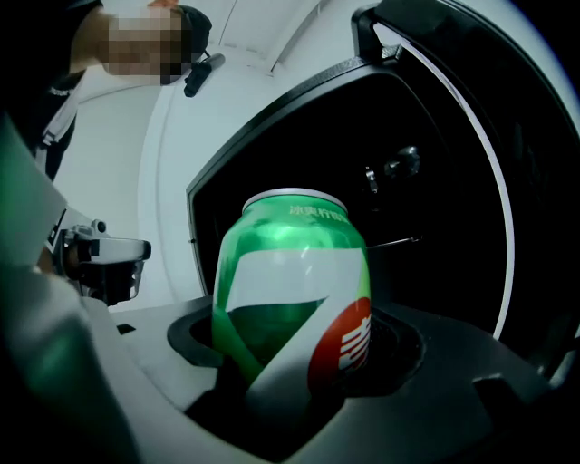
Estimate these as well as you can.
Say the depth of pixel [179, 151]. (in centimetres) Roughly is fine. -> about 55cm
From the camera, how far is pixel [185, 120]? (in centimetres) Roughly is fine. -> about 57cm
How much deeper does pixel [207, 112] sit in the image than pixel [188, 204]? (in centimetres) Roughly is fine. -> about 37cm
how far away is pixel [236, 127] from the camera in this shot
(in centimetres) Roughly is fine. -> about 74cm
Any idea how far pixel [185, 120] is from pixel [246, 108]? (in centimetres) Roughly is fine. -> about 45cm
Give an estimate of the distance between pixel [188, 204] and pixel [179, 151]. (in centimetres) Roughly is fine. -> about 56cm
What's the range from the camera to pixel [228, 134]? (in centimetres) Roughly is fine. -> about 71cm
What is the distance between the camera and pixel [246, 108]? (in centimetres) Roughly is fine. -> about 80cm
